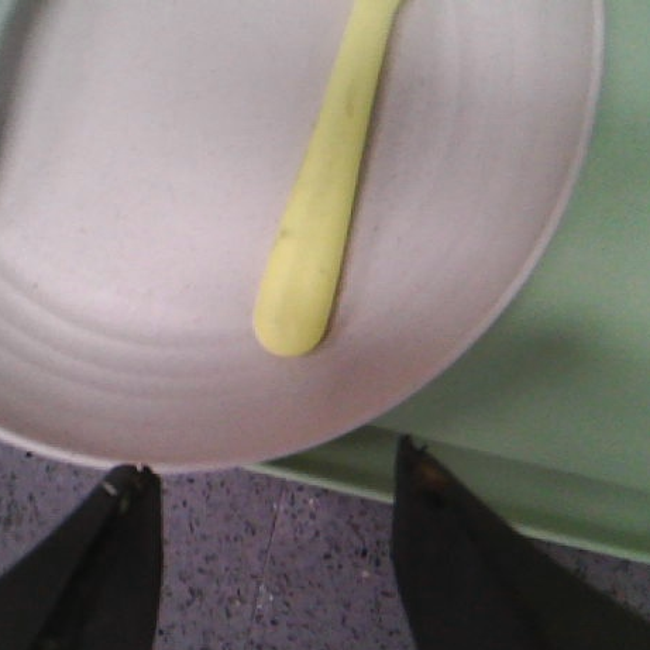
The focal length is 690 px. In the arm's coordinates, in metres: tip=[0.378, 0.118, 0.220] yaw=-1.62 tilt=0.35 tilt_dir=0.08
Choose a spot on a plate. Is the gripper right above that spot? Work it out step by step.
Plate: pixel (81, 327)
Where the gripper would land: (286, 437)
Gap right in the image: about -0.064 m
Gap up in the image: about 0.031 m
Image right, in the arm's axes = (cos(yaw), sin(yaw)) = (cos(-1.62), sin(-1.62)) = (-0.049, -0.999)
Image up, in the arm's axes = (-sin(yaw), cos(yaw)) = (0.999, -0.049)
Move = gap right * image right + gap up * image up = -0.064 * (-0.049, -0.999) + 0.031 * (0.999, -0.049) = (0.034, 0.062) m
Target = tip + move = (0.378, 0.118) + (0.034, 0.062) = (0.412, 0.180) m
Length of the move = sqrt(0.034^2 + 0.062^2) = 0.071 m
Lined up (within 0.02 m)? 0.071 >= 0.02, so no
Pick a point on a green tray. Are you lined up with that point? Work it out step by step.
Green tray: pixel (575, 419)
Where the gripper would land: (286, 437)
Gap right in the image: about 0.088 m
Gap up in the image: about -0.001 m
Image right, in the arm's axes = (cos(yaw), sin(yaw)) = (cos(-1.62), sin(-1.62)) = (-0.049, -0.999)
Image up, in the arm's axes = (-sin(yaw), cos(yaw)) = (0.999, -0.049)
Move = gap right * image right + gap up * image up = 0.088 * (-0.049, -0.999) + (-0.001) * (0.999, -0.049) = (-0.005, -0.088) m
Target = tip + move = (0.378, 0.118) + (-0.005, -0.088) = (0.373, 0.030) m
Length of the move = sqrt((-0.005)^2 + (-0.088)^2) = 0.088 m
Lined up (within 0.02 m)? 0.088 >= 0.02, so no
